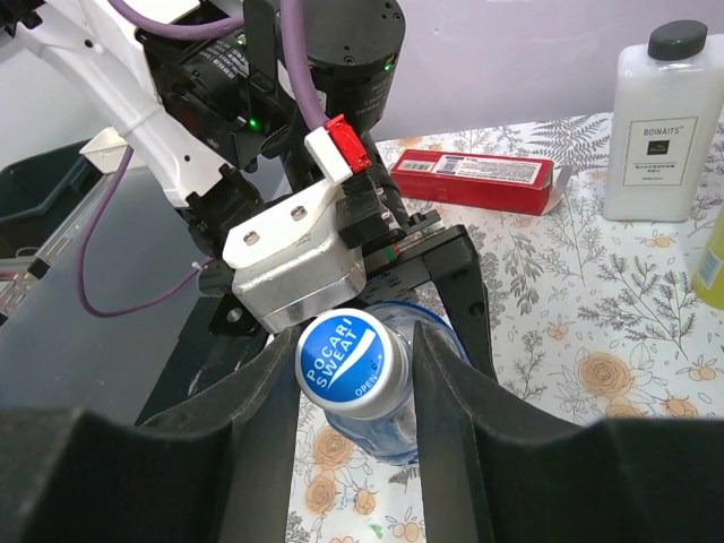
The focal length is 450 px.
Operator: To bring the dark cap near (x=677, y=40) and the gripper together by moving only the gripper, which way should it go in the camera view: left or right?
Robot: right
Operator: In the camera's view, shifting the gripper which way, left or right, would narrow the sideways gap to the bottle near (x=670, y=87)?
Robot: right
Operator: With pixel x increasing to the right, is the dark cap near (x=677, y=40)'s x-coordinate minus the image centre's x negative or positive?
Robot: positive
